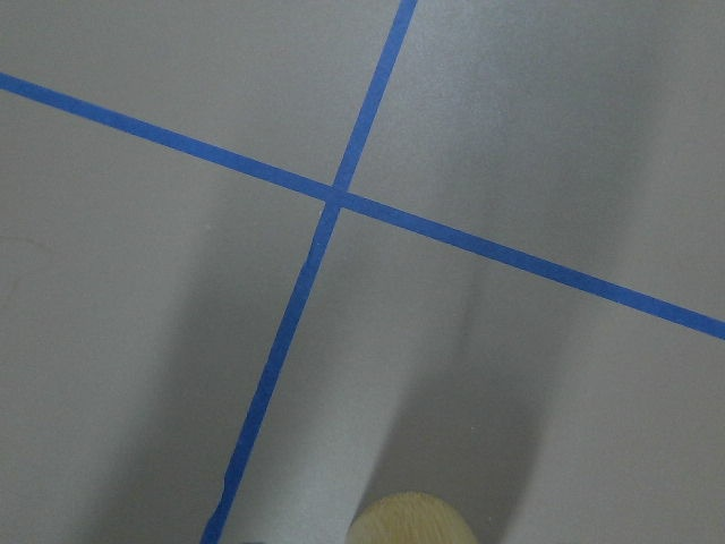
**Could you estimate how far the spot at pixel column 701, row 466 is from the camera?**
30.5 centimeters

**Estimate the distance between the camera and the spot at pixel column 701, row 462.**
30.5 centimeters

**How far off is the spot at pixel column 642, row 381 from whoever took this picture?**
31.0 centimeters

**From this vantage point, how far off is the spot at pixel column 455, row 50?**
32.9 centimeters

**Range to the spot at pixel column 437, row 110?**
32.6 centimeters

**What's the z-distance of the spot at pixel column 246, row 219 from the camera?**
32.3 centimeters

